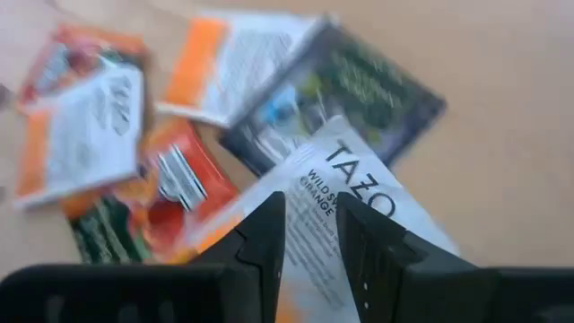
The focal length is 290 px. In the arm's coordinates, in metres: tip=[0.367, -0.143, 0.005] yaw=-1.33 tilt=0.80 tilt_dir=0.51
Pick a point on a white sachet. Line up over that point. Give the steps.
White sachet: pixel (325, 196)
Going straight down, the gripper lands at: (319, 216)
Error right in the image ≈ 0.003 m
Error up in the image ≈ 0.008 m
Image right, in the arm's axes = (cos(yaw), sin(yaw)) = (cos(-1.33), sin(-1.33)) = (0.238, -0.971)
Image up, in the arm's axes = (-sin(yaw), cos(yaw)) = (0.971, 0.238)
Move = error right × image right + error up × image up = 0.003 × (0.238, -0.971) + 0.008 × (0.971, 0.238) = (0.008, -0.001) m
Goal = tip + move = (0.367, -0.143) + (0.008, -0.001) = (0.375, -0.144) m
Length of the move = √(0.008² + (-0.001)²) = 0.008 m
Lined up to begin with (within 0.02 m)? 0.008 < 0.02, so yes
